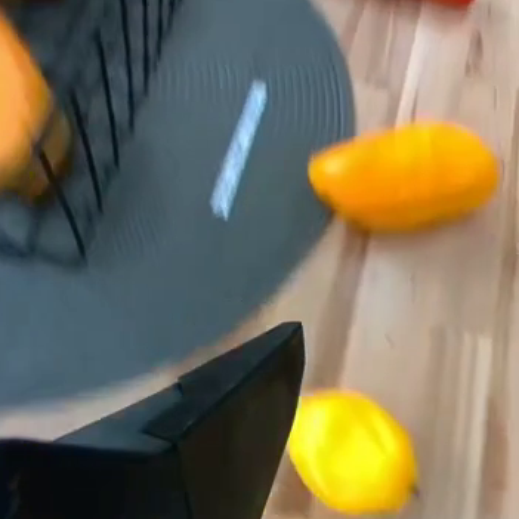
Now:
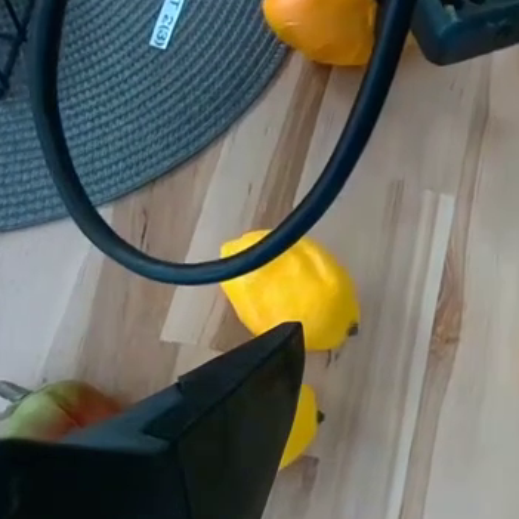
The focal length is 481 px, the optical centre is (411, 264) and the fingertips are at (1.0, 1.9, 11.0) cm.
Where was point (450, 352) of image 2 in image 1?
[497, 503]
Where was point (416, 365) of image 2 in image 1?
[467, 518]
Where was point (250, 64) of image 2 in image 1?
[299, 223]
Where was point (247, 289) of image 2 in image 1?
[315, 458]
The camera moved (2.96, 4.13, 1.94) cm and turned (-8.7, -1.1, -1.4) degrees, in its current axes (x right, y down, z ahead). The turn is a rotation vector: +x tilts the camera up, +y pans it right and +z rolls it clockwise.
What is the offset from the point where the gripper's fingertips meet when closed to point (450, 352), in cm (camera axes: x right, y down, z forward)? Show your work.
Match in image 1: (497, 503)
Lens distortion: small
Corrected for the turn = (497, 503) rotated by (8.7, 1.1, 1.4) degrees = (496, 420)
Parallax in y = 420 − 352 = 68 px
Pixels from centre = 420 − 264 = 156 px
Depth = (focal length × move down − pixels from centre × move ahead) / parallax = (481 × 4.13 − 156 × 1.94) / 68 = (1986.53 − 302.64) / 68 = 1683.89 / 68 = 24.8 cm
Right of the camera = (x − centre x) × depth / focal length = (450 − 411) × 24.8 / 481 = 2.0 cm
Down from the camera = (y − centre y) × depth / focal length = (352 − 264) × 24.8 / 481 = 4.5 cm
From the fingertips = (right, down, depth) − fingertips = (2.0, 4.5, 24.8) − (1.0, 1.9, 11.0) = (1.0, 2.6, 13.8) cm
Is that point where the fingertips would close? no
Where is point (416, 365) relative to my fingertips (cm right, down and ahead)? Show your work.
Match in image 1: (467, 518)
Lens distortion: small
Corrected for the turn = (467, 518) rotated by (8.7, 1.1, 1.4) degrees = (468, 433)
Parallax in y = 433 − 365 = 68 px
Pixels from centre = 433 − 264 = 169 px
Depth = (focal length × move down − pixels from centre × move ahead) / parallax = (481 × 4.13 − 169 × 1.94) / 68 = (1986.53 − 327.86) / 68 = 1658.67 / 68 = 24.4 cm
Right of the camera = (x − centre x) × depth / focal length = (416 − 411) × 24.4 / 481 = 0.3 cm
Down from the camera = (y − centre y) × depth / focal length = (365 − 264) × 24.4 / 481 = 5.1 cm
From the fingertips = (right, down, depth) − fingertips = (0.3, 5.1, 24.4) − (1.0, 1.9, 11.0) = (-0.7, 3.2, 13.4) cm
Is that point where the fingertips would close? no
